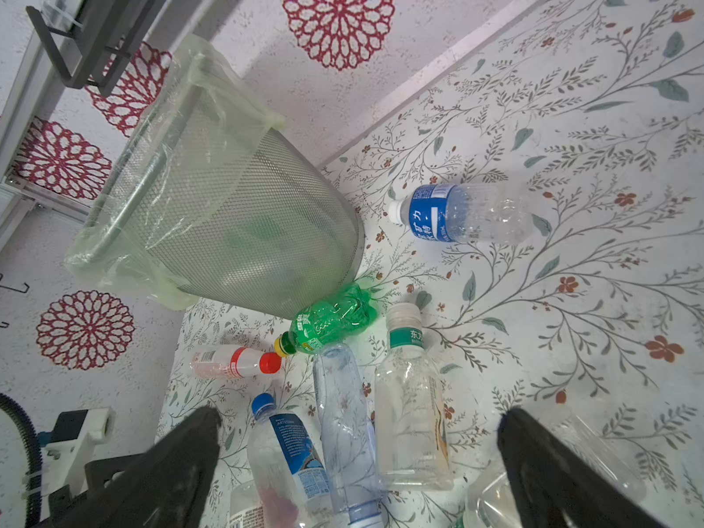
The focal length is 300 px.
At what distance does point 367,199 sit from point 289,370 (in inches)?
11.38

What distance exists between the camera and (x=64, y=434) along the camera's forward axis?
0.331 m

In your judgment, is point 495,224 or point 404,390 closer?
point 404,390

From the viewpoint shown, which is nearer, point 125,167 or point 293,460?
point 293,460

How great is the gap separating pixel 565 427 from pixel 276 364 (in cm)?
38.5

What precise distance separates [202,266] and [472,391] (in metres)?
0.305

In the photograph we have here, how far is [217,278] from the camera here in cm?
34.3

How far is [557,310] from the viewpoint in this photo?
0.270 metres

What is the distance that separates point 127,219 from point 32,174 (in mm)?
678

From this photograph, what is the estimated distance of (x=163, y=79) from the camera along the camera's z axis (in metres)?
0.529

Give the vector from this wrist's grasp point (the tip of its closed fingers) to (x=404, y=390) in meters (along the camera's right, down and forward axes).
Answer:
(0.047, 0.063, 0.186)

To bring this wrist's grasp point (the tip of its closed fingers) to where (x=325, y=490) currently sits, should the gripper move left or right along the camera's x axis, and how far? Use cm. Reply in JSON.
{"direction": "left", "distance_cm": 3.1}

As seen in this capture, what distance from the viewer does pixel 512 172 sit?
1.146 ft

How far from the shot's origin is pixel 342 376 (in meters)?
0.365

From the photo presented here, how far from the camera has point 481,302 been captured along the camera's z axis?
318 mm

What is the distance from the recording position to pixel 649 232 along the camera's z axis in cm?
24.7

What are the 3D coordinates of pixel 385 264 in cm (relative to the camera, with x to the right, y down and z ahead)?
(4.9, 0.0, 42.6)

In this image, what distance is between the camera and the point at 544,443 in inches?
2.96

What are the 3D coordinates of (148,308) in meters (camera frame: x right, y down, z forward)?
(-0.543, 0.109, 0.808)

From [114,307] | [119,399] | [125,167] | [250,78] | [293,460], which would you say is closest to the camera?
[293,460]

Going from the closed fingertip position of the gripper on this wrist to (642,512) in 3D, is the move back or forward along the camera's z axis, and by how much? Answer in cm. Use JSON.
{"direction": "back", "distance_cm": 3.9}

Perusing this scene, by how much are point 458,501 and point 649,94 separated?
414mm

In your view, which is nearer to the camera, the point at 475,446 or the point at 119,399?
the point at 475,446

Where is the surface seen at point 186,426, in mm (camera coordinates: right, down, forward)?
(-46, 42, 84)

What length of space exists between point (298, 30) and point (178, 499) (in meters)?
0.577

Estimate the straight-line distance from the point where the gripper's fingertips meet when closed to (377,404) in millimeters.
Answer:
207

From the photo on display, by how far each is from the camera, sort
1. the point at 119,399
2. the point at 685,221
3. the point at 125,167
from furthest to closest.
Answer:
the point at 119,399 > the point at 125,167 > the point at 685,221
